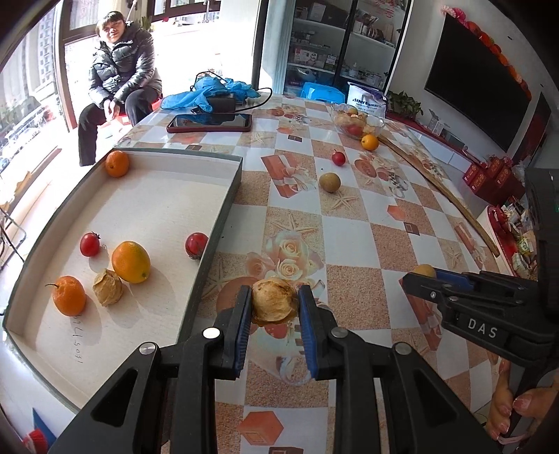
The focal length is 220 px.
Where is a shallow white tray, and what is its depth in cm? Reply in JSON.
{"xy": [169, 196], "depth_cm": 22.8}
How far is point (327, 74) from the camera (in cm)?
139.6
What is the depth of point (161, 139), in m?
0.312
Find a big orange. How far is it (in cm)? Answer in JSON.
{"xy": [131, 262], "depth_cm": 14.1}
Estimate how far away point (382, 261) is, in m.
0.214
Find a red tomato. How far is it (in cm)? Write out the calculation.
Pixel: (196, 241)
Edge pixels: (190, 257), (200, 232)
Size in the image = sqrt((200 - 190)**2 + (257 - 232)**2) = 27 px
Real size ~ 2.3 cm
Depth = focal length * real size / size in the image = 220 * 2.3 / 27 = 18.7 cm
